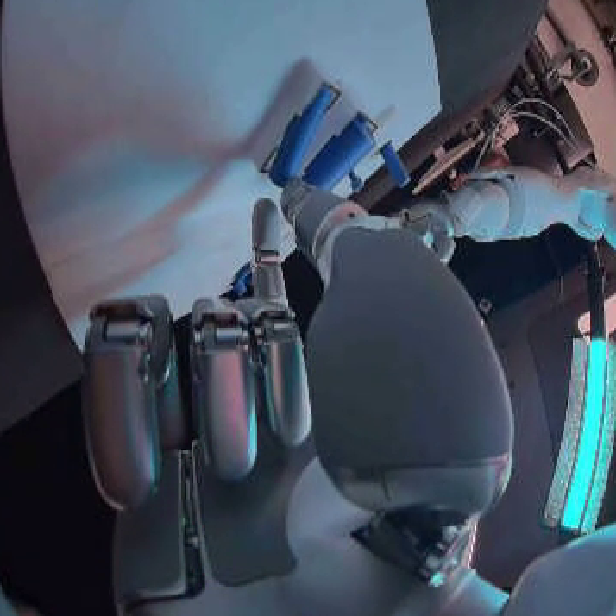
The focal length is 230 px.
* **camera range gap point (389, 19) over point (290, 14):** 2.1 cm
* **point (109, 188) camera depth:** 7.2 cm
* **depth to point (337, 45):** 8.4 cm
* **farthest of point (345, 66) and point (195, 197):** point (195, 197)
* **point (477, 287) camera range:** 248.6 cm
